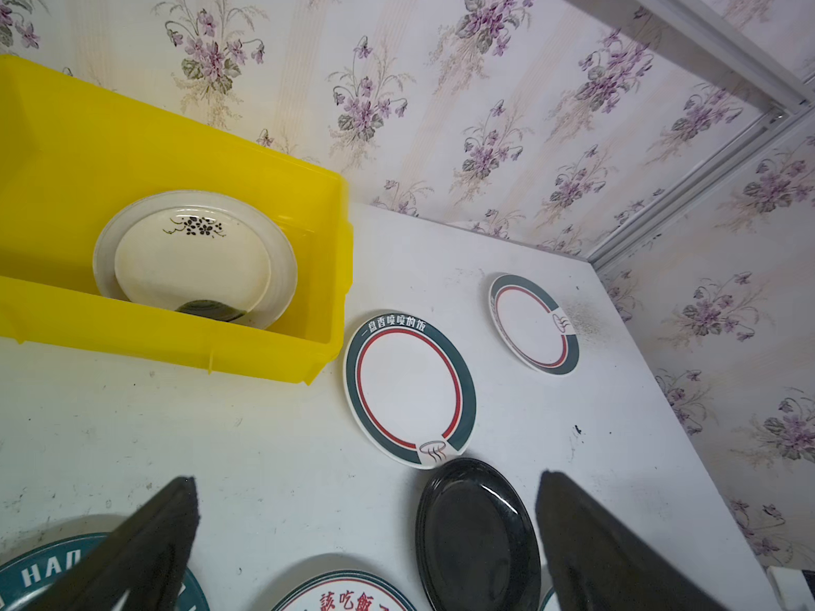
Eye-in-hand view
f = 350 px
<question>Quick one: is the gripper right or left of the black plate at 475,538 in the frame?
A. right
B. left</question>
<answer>B</answer>
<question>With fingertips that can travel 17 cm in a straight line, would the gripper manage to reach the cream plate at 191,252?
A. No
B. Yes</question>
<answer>A</answer>
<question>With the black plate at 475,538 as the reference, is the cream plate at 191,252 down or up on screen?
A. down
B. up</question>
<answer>B</answer>
